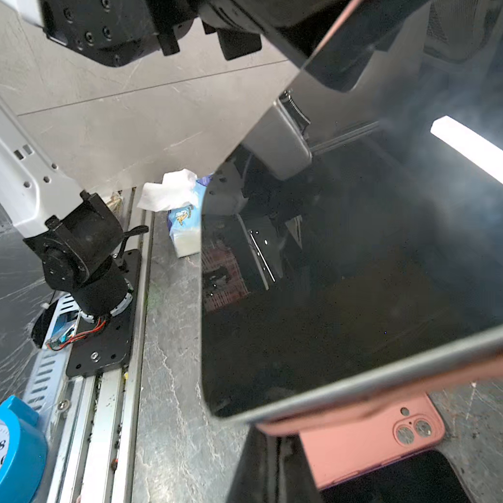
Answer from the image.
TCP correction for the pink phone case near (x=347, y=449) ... 6 centimetres to the right, 20 centimetres down
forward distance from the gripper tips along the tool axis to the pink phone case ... 12 centimetres
